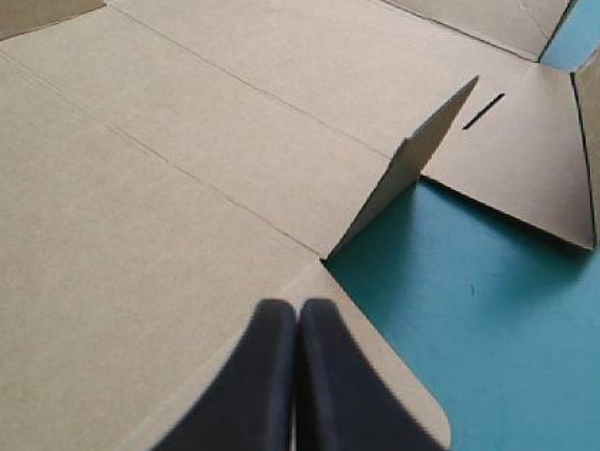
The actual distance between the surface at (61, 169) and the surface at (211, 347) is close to 14.0 cm.
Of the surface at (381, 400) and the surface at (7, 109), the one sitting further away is the surface at (7, 109).
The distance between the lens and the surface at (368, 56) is 50.6 cm.
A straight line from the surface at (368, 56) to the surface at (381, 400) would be 44.3 cm long.
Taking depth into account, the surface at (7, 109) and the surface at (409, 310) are 25.7 cm apart.
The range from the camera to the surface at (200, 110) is 43.3 cm.
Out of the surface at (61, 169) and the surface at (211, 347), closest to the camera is the surface at (211, 347).
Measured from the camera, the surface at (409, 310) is 34.4 cm away.
